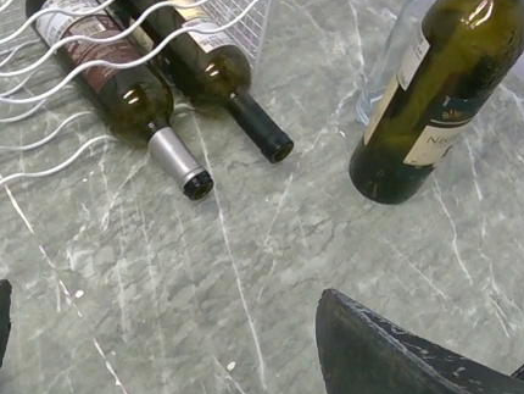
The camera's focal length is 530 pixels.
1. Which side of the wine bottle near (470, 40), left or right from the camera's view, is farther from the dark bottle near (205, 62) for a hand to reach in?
right
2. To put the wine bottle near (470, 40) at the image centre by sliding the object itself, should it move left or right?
left
